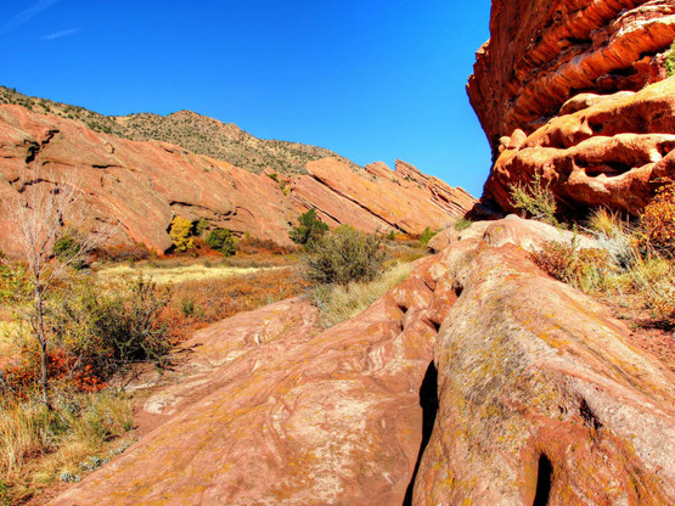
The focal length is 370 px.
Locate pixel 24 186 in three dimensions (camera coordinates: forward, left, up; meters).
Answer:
(23.84, 19.16, 4.08)

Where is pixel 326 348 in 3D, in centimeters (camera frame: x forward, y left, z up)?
(392, 10, -102)

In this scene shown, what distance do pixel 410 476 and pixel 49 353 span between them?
719 cm

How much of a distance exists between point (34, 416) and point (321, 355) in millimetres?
4348

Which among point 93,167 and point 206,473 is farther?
point 93,167

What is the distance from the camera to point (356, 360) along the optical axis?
3.63 m

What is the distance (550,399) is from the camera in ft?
5.41

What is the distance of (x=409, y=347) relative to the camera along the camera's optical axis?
12.0 feet

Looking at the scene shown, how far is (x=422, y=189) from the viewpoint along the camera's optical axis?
188 ft

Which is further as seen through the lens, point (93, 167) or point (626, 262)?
point (93, 167)

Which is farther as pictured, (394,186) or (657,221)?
(394,186)

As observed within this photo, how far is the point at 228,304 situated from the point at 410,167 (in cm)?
6048

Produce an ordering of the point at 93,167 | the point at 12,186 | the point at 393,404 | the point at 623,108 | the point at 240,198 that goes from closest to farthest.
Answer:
the point at 393,404 < the point at 623,108 < the point at 12,186 < the point at 93,167 < the point at 240,198

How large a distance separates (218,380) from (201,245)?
93.5ft

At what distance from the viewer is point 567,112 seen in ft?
37.5

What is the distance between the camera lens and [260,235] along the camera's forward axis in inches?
1489

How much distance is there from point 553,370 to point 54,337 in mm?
8196

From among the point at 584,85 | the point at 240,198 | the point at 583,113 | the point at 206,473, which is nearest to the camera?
the point at 206,473

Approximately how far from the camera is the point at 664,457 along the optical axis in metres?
1.25

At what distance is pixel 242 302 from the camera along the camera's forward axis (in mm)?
12740

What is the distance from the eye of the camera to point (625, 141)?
7120 millimetres

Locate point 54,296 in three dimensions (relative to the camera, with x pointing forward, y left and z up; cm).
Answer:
(718, 526, -81)

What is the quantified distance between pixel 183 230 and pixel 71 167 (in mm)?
8659
